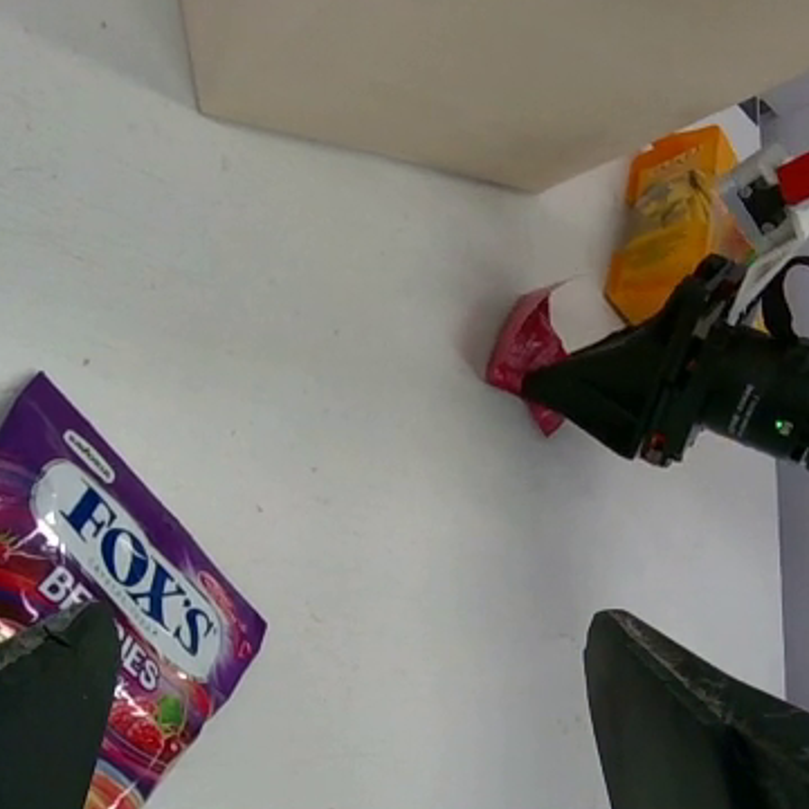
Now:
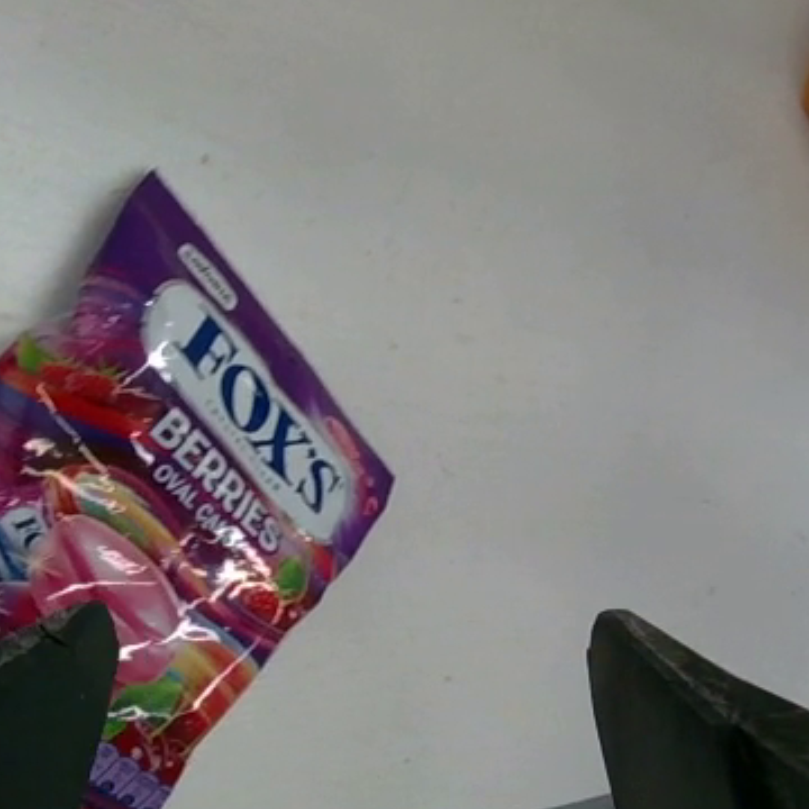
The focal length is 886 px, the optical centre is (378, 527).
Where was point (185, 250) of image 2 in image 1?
[69, 435]
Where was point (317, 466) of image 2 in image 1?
[192, 614]
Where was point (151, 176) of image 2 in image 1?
[39, 377]
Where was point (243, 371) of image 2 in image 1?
[122, 534]
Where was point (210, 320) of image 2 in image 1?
[91, 491]
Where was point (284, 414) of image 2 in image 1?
[160, 569]
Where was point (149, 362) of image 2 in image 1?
[38, 529]
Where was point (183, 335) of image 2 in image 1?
[67, 505]
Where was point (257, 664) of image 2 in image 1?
[142, 795]
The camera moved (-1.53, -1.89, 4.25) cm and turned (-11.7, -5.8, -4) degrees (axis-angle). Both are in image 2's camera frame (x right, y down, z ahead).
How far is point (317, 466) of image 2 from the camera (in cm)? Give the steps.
Same point in image 1: (192, 614)
Lens distortion: small
Corrected for the turn = (192, 614) rotated by (11.7, 5.8, 4) degrees = (285, 423)
Parallax in y = 423 - 466 = -43 px
Pixels from centre = 423 - 527 = -104 px
Depth = (focal length * move down - pixels from centre * move ahead) / parallax = (886 * (-1.89) - (-104) * 4.25) / (-43) = (-1674.54 - (-442)) / (-43) = -1232.54 / (-43) = 28.7 cm
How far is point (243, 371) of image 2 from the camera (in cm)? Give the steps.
Same point in image 1: (122, 534)
Lens distortion: small
Corrected for the turn = (122, 534) rotated by (11.7, 5.8, 4) degrees = (219, 338)
Parallax in y = 338 - 371 = -33 px
Pixels from centre = 338 - 527 = -189 px
Depth = (focal length * move down - pixels from centre * move ahead) / parallax = (886 * (-1.89) - (-189) * 4.25) / (-33) = (-1674.54 - (-803.25)) / (-33) = -871.29 / (-33) = 26.4 cm
